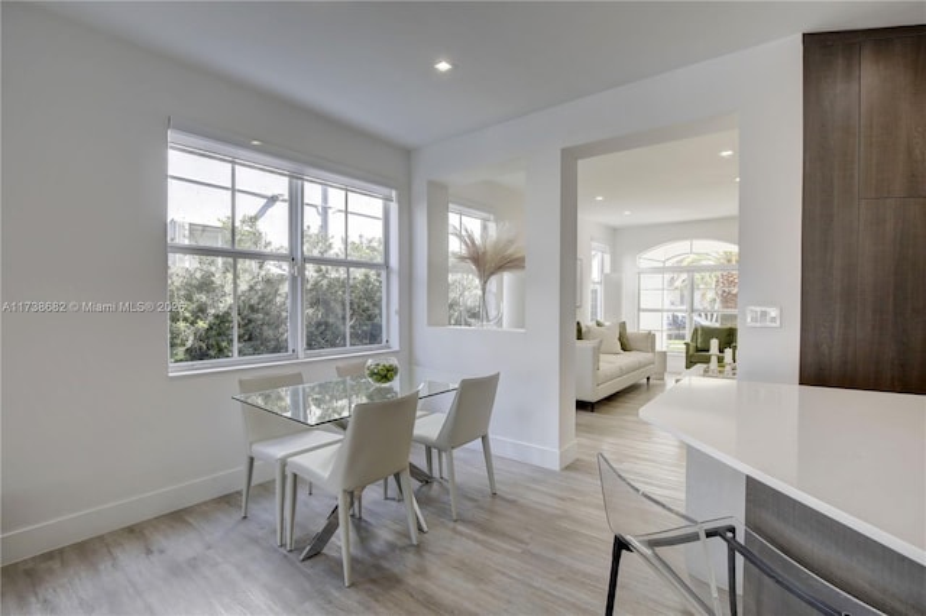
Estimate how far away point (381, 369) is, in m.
2.752
